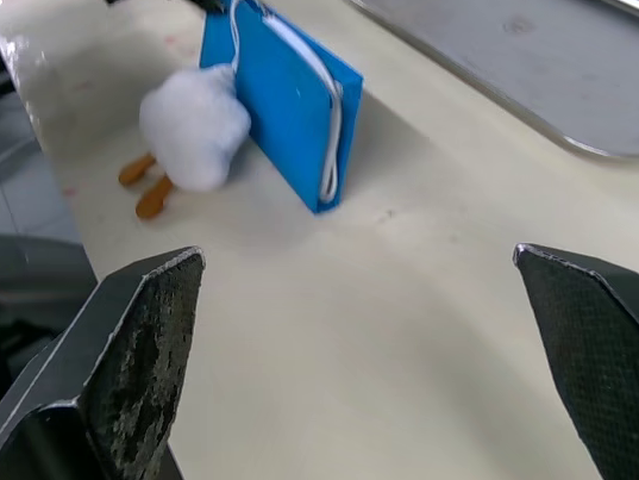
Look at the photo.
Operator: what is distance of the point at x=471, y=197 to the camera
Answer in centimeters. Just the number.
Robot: 27.2
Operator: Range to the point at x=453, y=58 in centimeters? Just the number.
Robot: 34.1
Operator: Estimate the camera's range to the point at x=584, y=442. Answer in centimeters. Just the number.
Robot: 7.9
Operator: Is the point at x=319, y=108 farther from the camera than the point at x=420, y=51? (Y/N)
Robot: N.
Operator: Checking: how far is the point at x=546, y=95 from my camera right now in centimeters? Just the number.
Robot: 31.6
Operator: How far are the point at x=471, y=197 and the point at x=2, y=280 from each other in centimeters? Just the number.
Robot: 40.3
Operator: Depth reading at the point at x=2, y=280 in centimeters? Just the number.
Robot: 41.3
